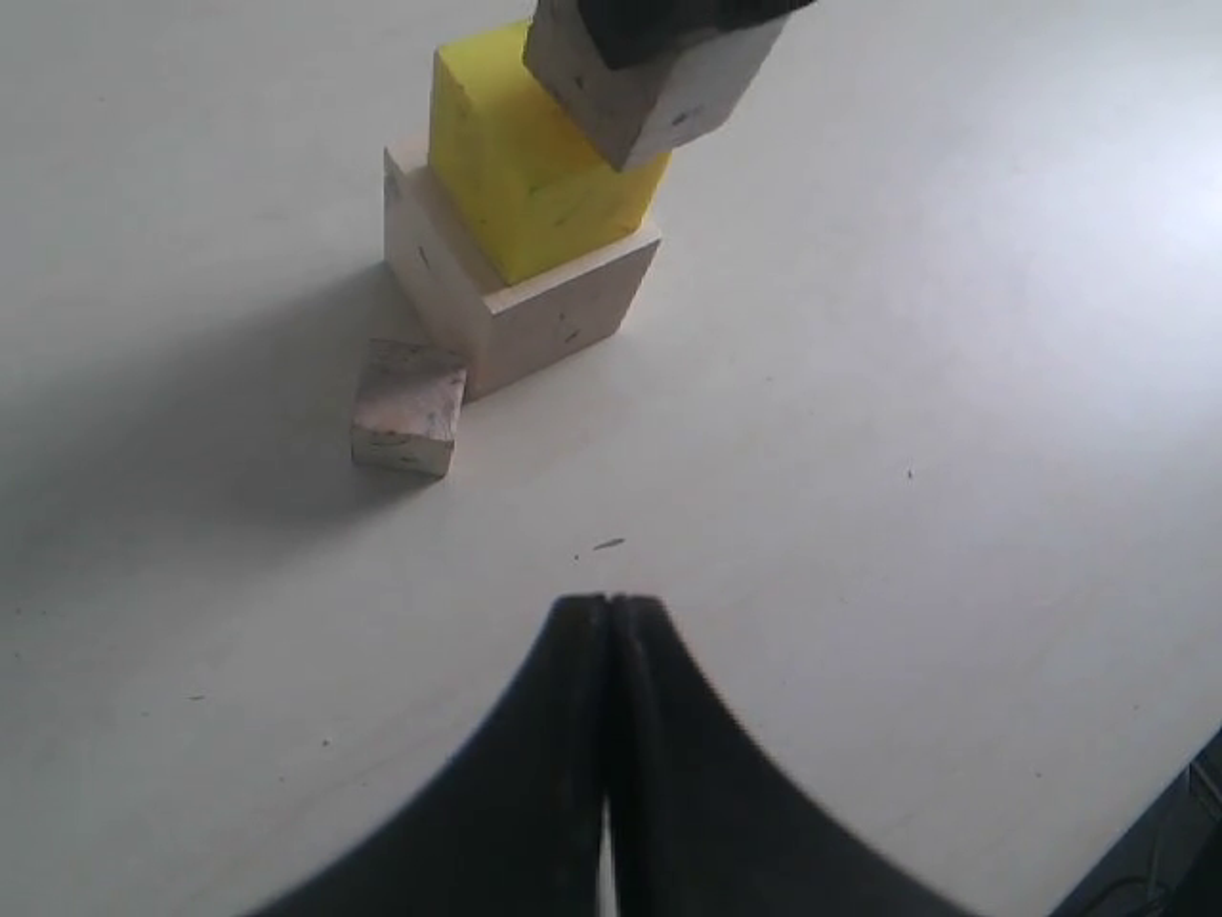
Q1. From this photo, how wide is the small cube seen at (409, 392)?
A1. It's about 1.5 in across.

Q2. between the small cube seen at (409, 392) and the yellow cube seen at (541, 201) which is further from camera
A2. Farther: the small cube

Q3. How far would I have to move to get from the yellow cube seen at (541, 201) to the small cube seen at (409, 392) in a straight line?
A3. I'd say 3.9 in.

